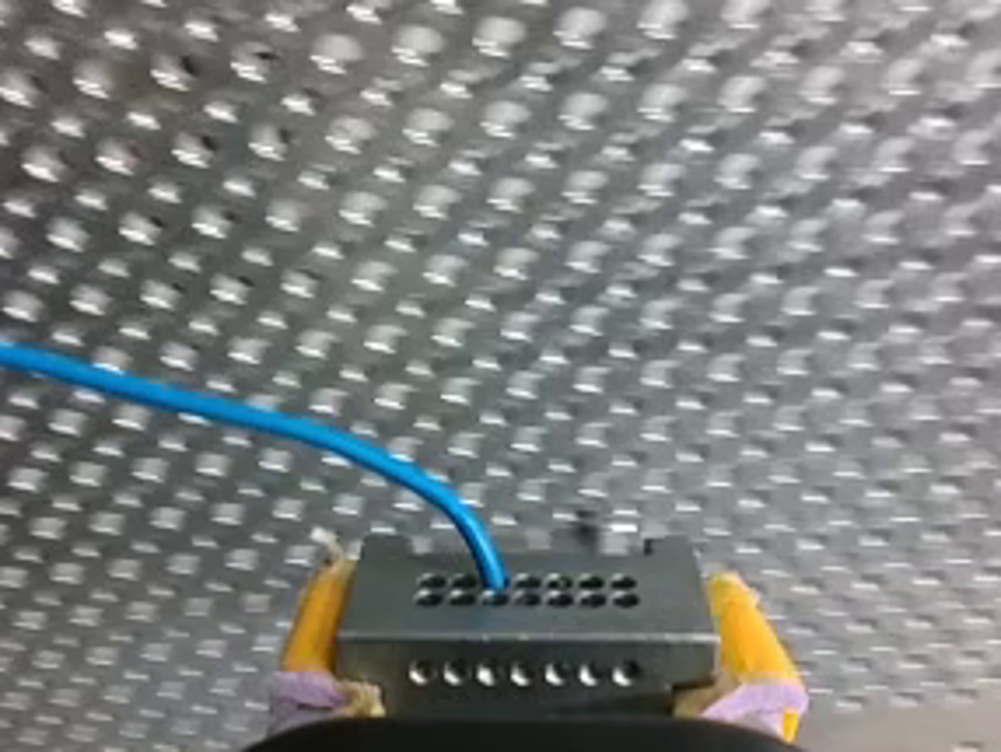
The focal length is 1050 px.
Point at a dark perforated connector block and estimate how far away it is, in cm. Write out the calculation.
Pixel: (575, 641)
Edges: (344, 626), (712, 626)
Size in pixels = 712 - 344 = 368 px
Real size ~ 4.2 cm
Depth = focal length * real size / size in pixels = 1050 * 4.2 / 368 = 12.0 cm
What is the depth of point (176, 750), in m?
0.41
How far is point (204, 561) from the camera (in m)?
0.35
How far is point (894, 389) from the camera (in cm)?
31.4
